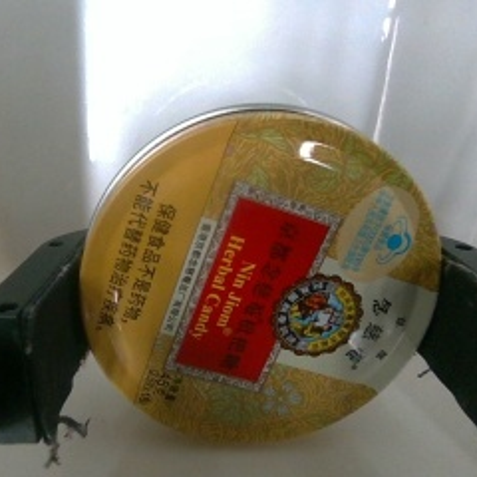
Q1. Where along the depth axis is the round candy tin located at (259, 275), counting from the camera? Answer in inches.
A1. 3.2 in.

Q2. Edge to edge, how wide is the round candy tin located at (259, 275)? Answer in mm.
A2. 68 mm.

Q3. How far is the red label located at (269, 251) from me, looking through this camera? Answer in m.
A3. 0.079 m.

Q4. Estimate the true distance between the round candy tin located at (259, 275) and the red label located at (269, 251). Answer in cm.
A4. 0.5 cm.

